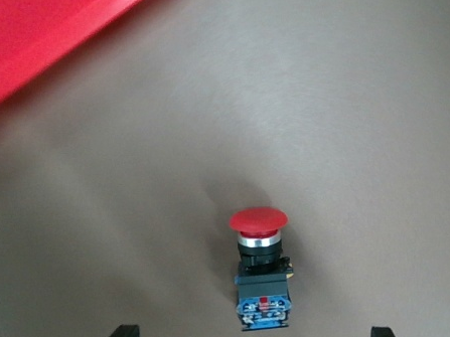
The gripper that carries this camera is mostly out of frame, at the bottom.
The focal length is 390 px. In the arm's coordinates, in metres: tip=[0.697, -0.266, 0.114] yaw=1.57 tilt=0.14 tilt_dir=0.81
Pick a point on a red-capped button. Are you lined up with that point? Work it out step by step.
Red-capped button: at (263, 220)
Where the gripper would land: (251, 259)
Gap right in the picture ~ 0.009 m
Gap up in the picture ~ 0.024 m
Picture right, in the arm's axes = (cos(yaw), sin(yaw)) = (cos(1.57), sin(1.57)) = (0.001, 1.000)
Picture up, in the arm's axes = (-sin(yaw), cos(yaw)) = (-1.000, 0.001)
Move = gap right * picture right + gap up * picture up = 0.009 * (0.001, 1.000) + 0.024 * (-1.000, 0.001) = (-0.024, 0.009) m
Goal = tip + move = (0.697, -0.266) + (-0.024, 0.009) = (0.673, -0.257) m
Length of the move = sqrt((-0.024)**2 + 0.009**2) = 0.026 m
Lined up (within 0.02 m)? 0.026 >= 0.02, so no
